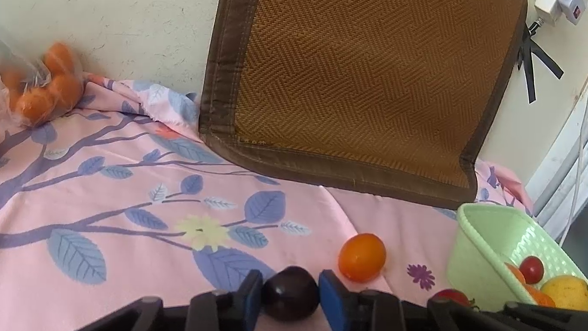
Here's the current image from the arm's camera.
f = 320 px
<question>Grasp planning: width of the small orange fruit? Report lengths in cm. Use a full sentence.</question>
<answer>The span of the small orange fruit from edge to edge is 2.9 cm.</answer>
<question>How far into the scene is the brown woven mat, counting from the camera? Report lengths in cm. Use a full sentence.</question>
<answer>The distance between the lens and the brown woven mat is 30.6 cm.</answer>
<question>how far away is the dark plum from the camera in this shot
Report lengths in cm. Use a full sentence.</question>
<answer>The depth of the dark plum is 14.6 cm.</answer>
<question>How far is the light green basket at pixel (498, 239) away from the brown woven mat at pixel (369, 50)? Report lengths in cm. Use a full sentence.</question>
<answer>In the real scene, the light green basket and the brown woven mat are separated by 24.0 cm, point to point.</answer>
<question>For the light green basket and the small orange fruit, which is farther from the camera? Use a full sentence.</question>
<answer>Out of the light green basket and the small orange fruit, the one further from the camera is the light green basket.</answer>
